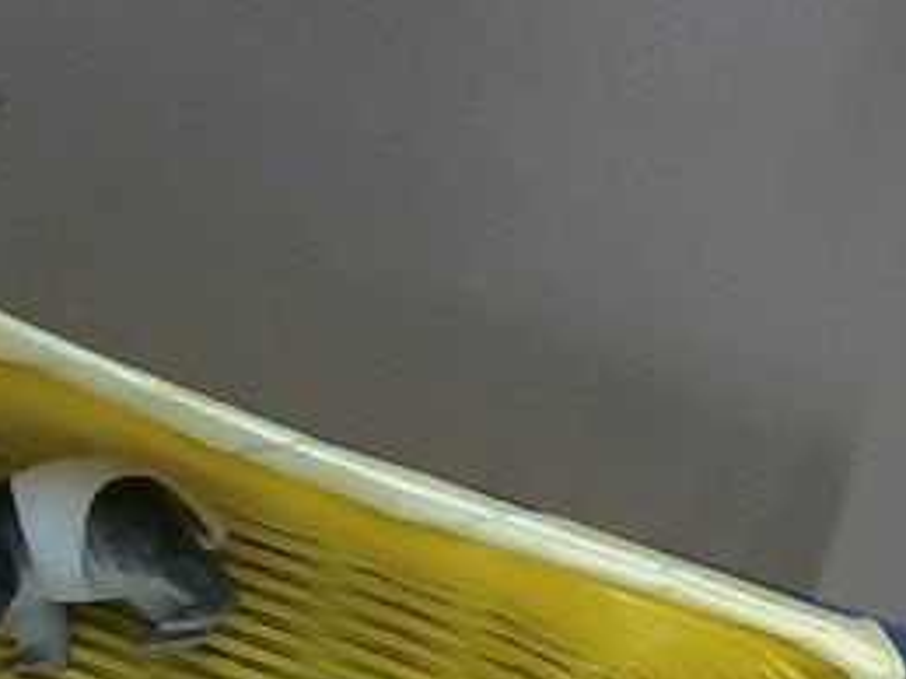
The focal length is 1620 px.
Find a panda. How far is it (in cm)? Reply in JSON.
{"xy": [78, 530], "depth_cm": 35.7}
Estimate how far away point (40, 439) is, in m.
0.369
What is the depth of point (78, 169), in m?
0.388
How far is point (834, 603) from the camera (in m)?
0.406
